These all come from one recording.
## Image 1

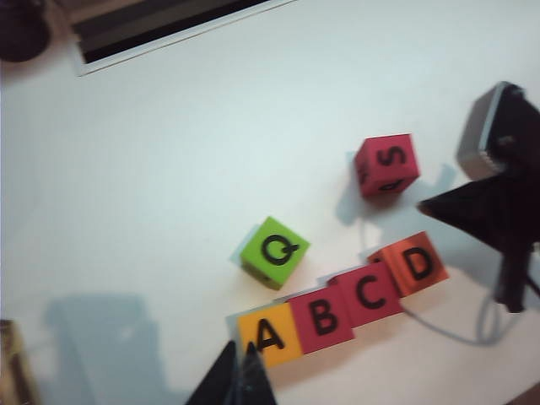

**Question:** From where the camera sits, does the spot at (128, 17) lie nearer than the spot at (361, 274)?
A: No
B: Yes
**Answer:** A

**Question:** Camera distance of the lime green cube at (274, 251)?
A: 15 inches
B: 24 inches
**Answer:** A

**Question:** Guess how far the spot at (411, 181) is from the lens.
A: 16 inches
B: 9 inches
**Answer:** A

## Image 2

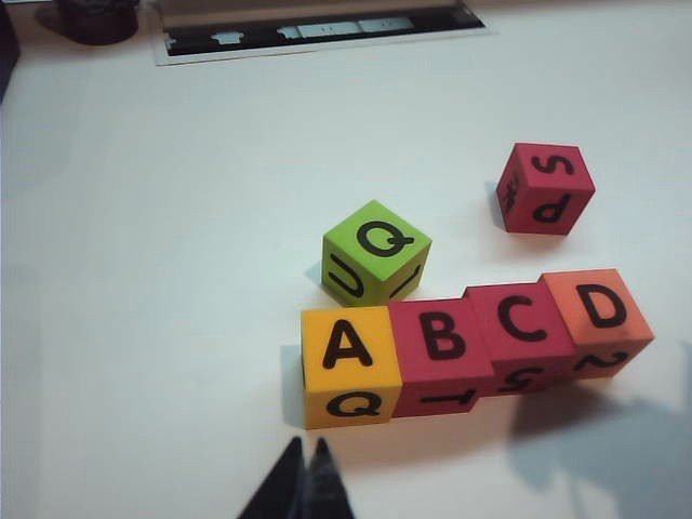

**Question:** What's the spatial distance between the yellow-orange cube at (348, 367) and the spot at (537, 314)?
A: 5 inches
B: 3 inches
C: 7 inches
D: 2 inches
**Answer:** A

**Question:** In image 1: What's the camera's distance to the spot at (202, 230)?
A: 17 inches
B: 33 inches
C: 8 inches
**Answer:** A

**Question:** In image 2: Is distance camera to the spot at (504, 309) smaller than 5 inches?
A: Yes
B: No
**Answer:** B

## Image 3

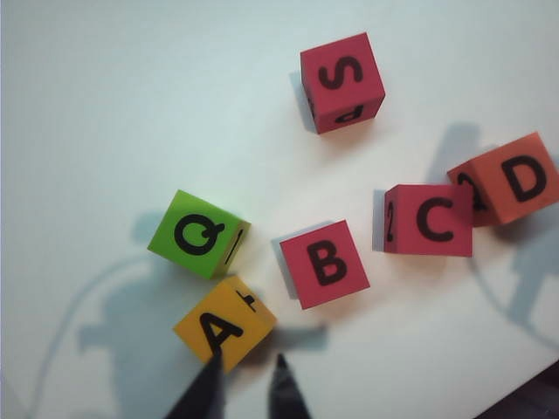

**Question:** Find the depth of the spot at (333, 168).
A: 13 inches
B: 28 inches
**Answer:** A

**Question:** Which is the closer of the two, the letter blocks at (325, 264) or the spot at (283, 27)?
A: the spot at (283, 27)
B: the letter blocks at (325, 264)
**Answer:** B

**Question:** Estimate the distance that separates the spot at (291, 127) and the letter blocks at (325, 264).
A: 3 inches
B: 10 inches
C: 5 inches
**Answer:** C

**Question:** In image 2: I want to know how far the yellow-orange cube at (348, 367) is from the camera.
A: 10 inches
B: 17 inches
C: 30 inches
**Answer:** A

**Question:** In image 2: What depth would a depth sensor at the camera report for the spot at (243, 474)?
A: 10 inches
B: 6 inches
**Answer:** A

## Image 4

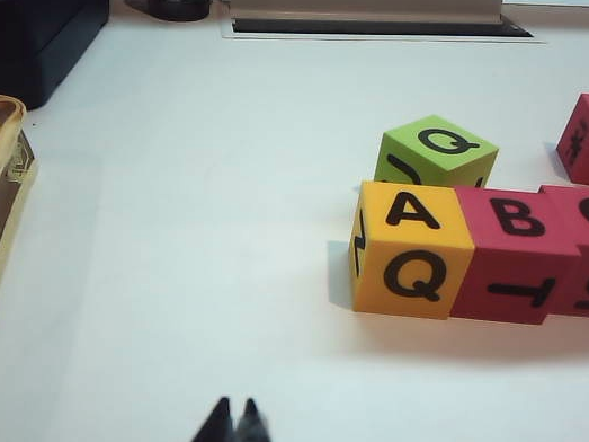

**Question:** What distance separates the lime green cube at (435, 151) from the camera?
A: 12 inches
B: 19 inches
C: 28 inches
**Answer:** A

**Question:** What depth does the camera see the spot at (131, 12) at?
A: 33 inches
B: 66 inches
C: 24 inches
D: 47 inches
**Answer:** C

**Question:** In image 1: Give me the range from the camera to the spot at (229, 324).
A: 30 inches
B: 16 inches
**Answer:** B

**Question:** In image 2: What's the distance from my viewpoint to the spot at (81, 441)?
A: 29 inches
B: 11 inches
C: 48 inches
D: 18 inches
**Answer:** B

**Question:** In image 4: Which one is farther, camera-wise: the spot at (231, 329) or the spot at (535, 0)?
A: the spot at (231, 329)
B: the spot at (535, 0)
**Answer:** B

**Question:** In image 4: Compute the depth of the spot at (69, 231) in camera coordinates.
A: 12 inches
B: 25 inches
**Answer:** A

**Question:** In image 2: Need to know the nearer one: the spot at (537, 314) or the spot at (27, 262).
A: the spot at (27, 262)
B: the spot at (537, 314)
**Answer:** B

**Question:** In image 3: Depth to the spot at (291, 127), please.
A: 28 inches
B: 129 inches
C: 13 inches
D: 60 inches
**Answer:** C

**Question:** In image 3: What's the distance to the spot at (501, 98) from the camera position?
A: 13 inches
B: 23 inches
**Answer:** A

